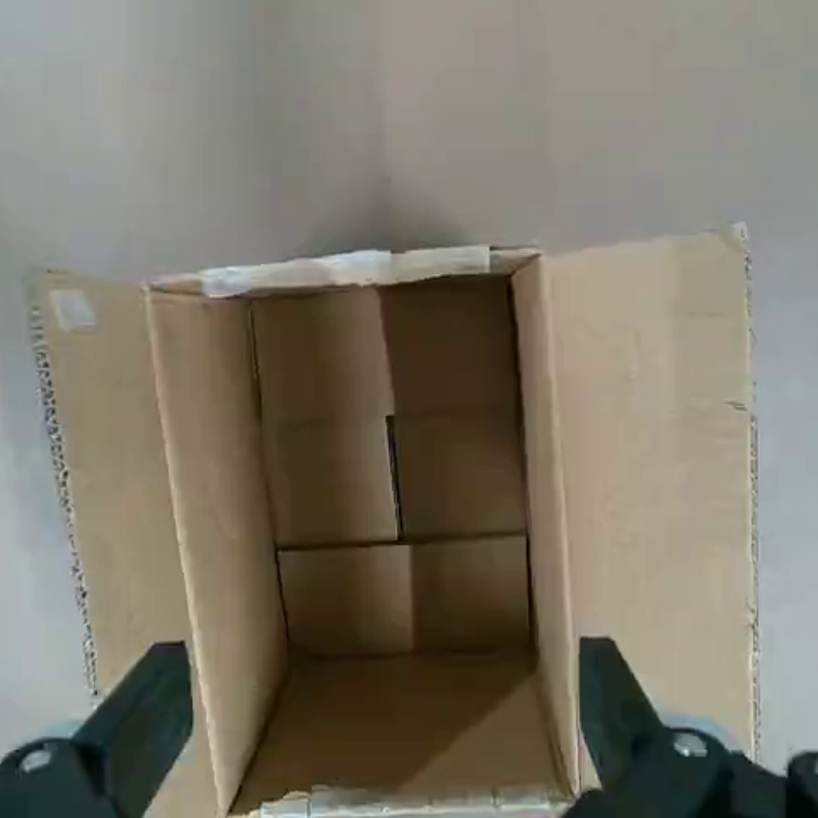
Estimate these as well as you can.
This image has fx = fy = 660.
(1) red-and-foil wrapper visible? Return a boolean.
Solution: false
(2) Locate the box and estimate the distance from the camera (inches).
Solution: (205,513), 17.0 inches
